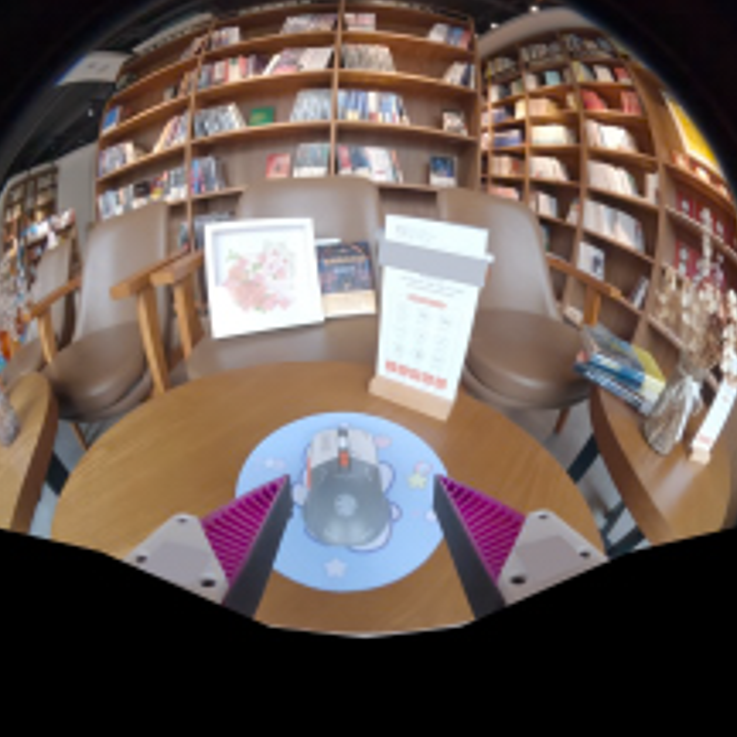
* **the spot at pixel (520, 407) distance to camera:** 25 inches.
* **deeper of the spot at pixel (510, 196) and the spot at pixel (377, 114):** The spot at pixel (510, 196).
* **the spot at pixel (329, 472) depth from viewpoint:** 9 inches.
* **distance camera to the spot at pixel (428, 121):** 56 inches.
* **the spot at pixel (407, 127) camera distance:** 50 inches.
